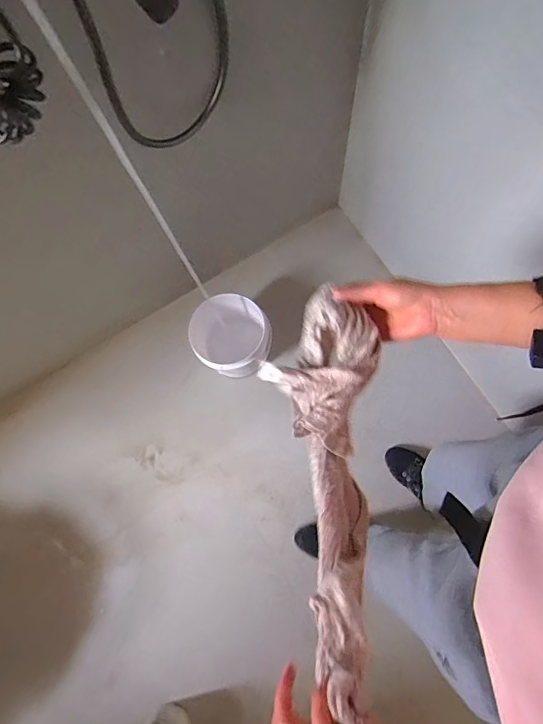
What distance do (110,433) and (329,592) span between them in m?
1.029

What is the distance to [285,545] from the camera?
1254mm

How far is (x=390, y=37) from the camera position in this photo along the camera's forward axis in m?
0.844

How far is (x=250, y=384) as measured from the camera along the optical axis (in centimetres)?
136.6

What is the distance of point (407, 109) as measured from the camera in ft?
3.204

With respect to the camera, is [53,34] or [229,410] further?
[229,410]

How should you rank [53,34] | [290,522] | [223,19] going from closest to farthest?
[53,34], [223,19], [290,522]

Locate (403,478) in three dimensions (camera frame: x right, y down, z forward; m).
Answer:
(0.380, 0.329, 1.239)

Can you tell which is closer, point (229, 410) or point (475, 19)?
point (475, 19)

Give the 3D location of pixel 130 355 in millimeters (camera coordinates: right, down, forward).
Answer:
(-416, -22, 1363)

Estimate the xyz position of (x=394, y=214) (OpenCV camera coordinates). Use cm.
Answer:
(33.3, -40.0, 114.5)

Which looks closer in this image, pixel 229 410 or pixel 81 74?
pixel 81 74

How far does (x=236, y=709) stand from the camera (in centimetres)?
120.3

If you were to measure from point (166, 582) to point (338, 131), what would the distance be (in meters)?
1.327

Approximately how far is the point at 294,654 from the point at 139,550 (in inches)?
20.26

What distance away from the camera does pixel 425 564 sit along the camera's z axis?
68.3 cm

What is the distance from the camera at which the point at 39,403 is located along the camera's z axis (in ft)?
4.358

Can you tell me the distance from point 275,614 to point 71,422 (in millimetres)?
787

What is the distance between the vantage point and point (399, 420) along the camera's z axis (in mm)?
1327

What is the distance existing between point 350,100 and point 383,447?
94.9 cm

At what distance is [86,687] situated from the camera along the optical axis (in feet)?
4.103

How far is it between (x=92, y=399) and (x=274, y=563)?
70.2 centimetres

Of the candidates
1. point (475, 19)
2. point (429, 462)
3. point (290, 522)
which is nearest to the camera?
point (475, 19)
